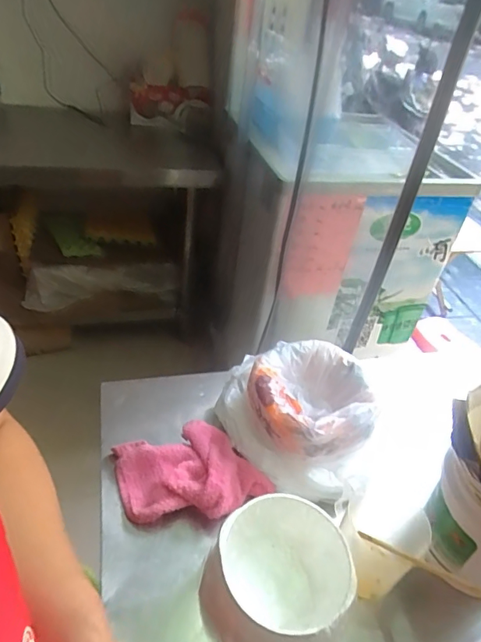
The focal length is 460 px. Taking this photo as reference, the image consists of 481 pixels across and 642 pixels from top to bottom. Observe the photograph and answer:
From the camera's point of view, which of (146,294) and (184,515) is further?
(146,294)

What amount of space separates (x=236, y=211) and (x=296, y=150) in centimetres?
45.8

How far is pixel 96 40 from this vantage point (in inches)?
57.90

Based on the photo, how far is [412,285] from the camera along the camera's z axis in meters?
1.471

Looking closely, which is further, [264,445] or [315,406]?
[315,406]

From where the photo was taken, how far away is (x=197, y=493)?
23.97 inches

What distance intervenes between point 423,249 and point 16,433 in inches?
49.42

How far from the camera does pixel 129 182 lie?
1.528 m

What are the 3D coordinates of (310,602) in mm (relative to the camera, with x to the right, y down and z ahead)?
(85, 342, 563)

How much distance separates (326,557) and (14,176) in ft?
5.537

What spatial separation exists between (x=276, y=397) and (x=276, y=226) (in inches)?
26.43

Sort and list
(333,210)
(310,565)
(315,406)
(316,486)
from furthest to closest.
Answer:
1. (333,210)
2. (315,406)
3. (316,486)
4. (310,565)

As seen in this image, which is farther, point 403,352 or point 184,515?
point 403,352

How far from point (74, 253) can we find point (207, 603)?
153.7cm

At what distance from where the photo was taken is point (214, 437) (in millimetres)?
693

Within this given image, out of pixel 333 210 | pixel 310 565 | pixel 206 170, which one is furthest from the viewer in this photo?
pixel 206 170

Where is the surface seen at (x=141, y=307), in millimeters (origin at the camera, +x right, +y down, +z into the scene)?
(-422, -58, 1962)

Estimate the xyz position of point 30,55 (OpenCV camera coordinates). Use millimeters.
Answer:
(-707, -895, 1555)

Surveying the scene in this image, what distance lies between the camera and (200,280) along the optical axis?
183.7 centimetres

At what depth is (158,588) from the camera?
56.2cm

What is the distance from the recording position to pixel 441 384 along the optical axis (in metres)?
1.764

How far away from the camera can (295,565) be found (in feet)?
1.914

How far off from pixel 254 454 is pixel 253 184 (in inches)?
31.54
